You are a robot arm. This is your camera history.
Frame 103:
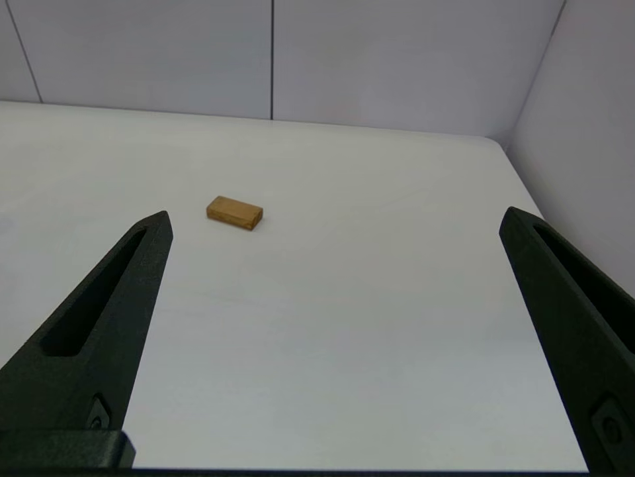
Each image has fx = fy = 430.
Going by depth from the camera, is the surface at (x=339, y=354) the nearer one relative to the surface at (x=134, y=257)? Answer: nope
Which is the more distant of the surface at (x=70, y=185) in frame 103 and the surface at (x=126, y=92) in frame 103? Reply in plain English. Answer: Looks like the surface at (x=126, y=92) in frame 103.
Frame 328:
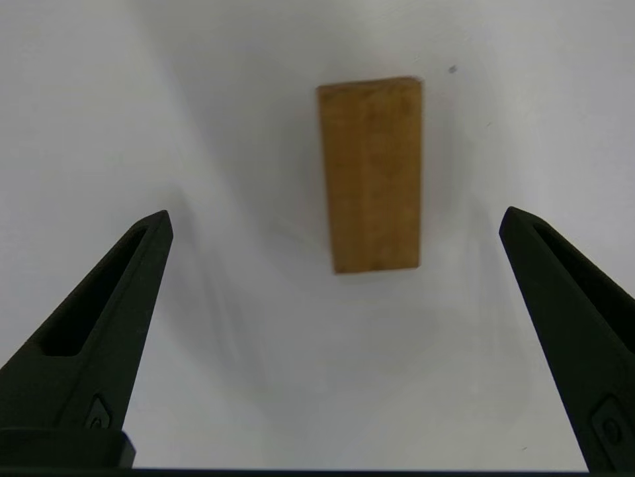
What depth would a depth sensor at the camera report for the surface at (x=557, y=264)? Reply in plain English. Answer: It's about 10.1 centimeters away.
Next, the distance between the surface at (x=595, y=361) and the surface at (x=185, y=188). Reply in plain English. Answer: About 12.7 centimeters apart.
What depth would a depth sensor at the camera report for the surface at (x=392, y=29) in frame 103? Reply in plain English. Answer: It's roughly 59.0 centimeters from the lens.
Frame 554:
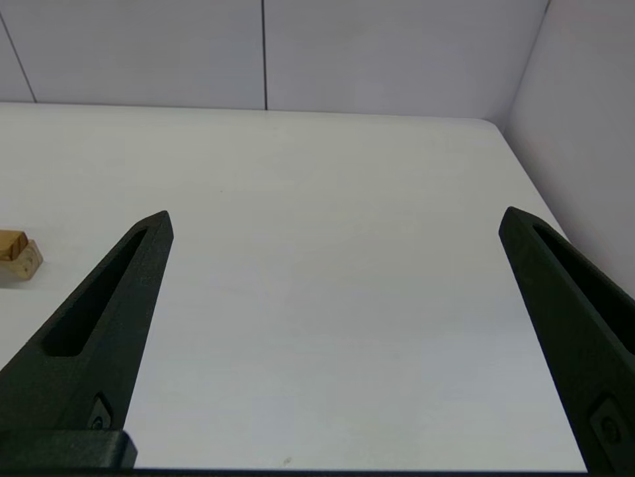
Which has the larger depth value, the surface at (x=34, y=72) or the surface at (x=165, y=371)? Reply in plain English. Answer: The surface at (x=34, y=72) is the more distant one.
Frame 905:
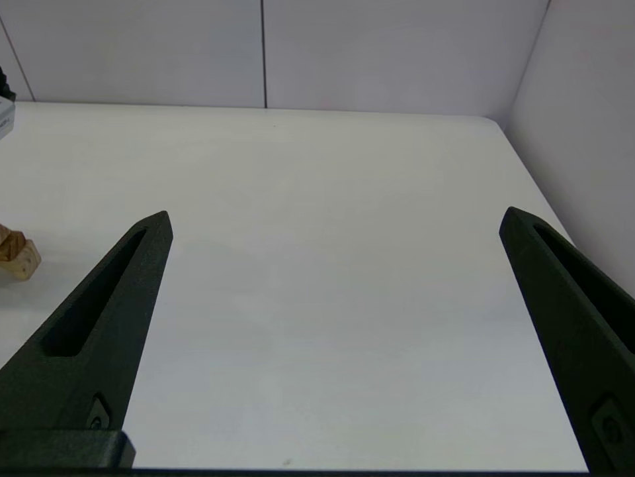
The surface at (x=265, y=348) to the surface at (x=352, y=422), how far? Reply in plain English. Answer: That's roughly 8.9 centimeters.
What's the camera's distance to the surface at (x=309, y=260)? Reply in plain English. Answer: Somewhere near 42.5 centimeters.
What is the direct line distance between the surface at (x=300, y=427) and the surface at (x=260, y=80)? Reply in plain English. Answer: About 51.6 centimeters.
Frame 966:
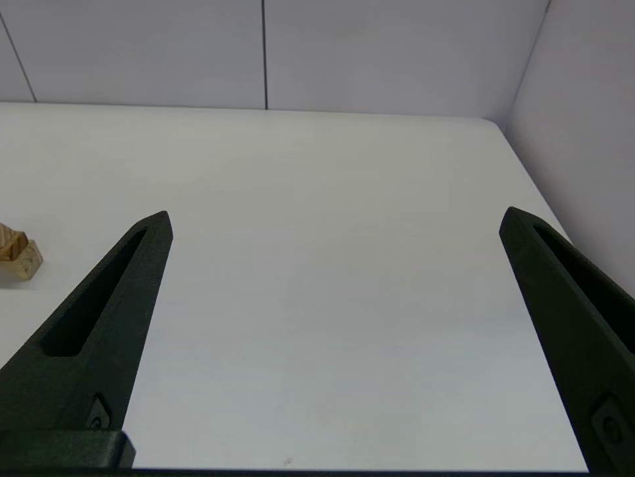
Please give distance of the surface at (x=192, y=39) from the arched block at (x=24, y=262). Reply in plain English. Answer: Estimated: 39.4 centimeters.
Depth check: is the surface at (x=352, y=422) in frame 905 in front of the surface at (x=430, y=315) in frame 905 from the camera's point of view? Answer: yep
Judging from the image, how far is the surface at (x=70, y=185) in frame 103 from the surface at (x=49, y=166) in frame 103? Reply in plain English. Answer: 6.4 centimeters or so.
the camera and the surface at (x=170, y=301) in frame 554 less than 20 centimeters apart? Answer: nope
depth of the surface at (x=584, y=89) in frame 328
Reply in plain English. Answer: Depth: 14.2 centimeters.
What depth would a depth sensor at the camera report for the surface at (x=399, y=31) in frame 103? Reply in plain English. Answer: It's 59.1 centimeters away.
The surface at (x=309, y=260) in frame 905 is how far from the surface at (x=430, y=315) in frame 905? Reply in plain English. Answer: That's roughly 12.5 centimeters.
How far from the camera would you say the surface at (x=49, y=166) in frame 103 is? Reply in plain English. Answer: Its depth is about 54.3 centimeters.
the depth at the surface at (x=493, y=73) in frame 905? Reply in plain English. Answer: It's about 63.8 centimeters away.
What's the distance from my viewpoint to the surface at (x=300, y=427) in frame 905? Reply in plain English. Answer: That's 29.8 centimeters.
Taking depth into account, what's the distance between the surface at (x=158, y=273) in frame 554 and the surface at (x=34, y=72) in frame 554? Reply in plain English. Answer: Straight line: 71.7 centimeters.
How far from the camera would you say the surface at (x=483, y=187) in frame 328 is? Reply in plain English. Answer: Estimated at 15.4 centimeters.
